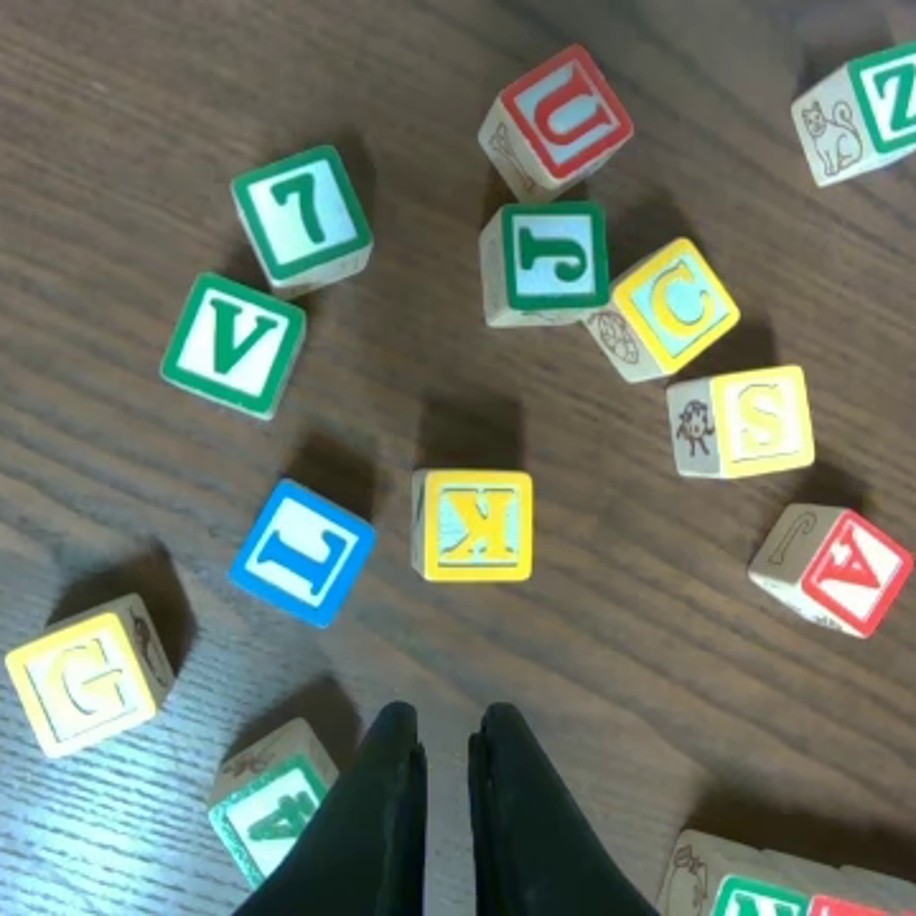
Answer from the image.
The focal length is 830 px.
Would a 80 mm gap between the fingers be too small for the yellow cube at x=471, y=505? Answer yes or no. Answer: no
Is the block at x=555, y=128 more than 20 mm wide from edge to edge? Answer yes or no. Answer: yes
As the frame is displayed, does the yellow cube at x=471, y=505 sit down or up from the block at x=555, y=128? Answer: down
